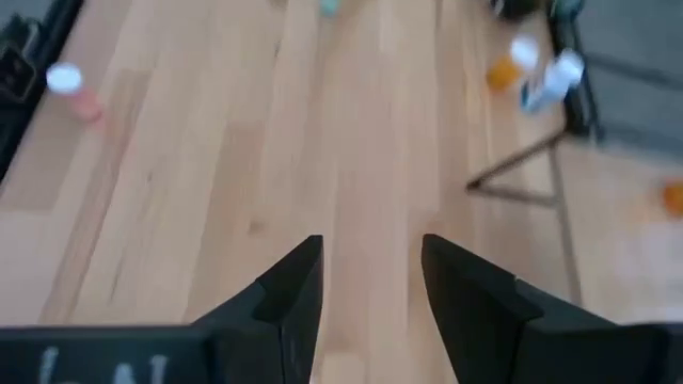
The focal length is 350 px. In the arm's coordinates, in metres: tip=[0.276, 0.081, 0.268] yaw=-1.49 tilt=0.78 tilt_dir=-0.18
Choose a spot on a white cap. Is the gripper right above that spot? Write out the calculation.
White cap: pixel (65, 79)
Spot straight below the gripper: (287, 306)
Offset right in the image ≈ -0.225 m
Offset up in the image ≈ 0.191 m
Image right, in the arm's axes = (cos(yaw), sin(yaw)) = (cos(-1.49), sin(-1.49)) = (0.081, -0.997)
Image up, in the arm's axes = (-sin(yaw), cos(yaw)) = (0.997, 0.081)
Move = offset right × image right + offset up × image up = -0.225 × (0.081, -0.997) + 0.191 × (0.997, 0.081) = (0.172, 0.240) m
New position = tip + move = (0.276, 0.081) + (0.172, 0.240) = (0.448, 0.321) m
Distance to move = √(0.172² + 0.240²) = 0.295 m
Lined up (within 0.02 m)? 0.295 ≥ 0.02, so no
